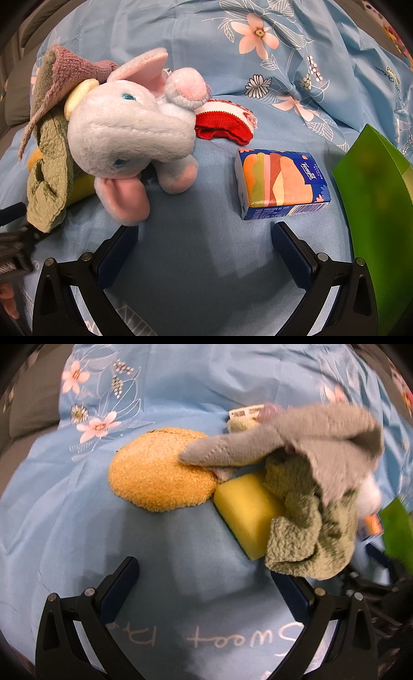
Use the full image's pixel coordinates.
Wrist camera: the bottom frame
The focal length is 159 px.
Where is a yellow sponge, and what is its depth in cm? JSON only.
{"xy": [247, 509], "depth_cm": 11.3}
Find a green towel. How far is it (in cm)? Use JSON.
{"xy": [309, 535], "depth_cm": 7.9}
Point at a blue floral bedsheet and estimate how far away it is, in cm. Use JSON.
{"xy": [180, 383], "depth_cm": 22.6}
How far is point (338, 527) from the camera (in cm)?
7.6
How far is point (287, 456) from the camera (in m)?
0.089
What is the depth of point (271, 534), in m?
0.094
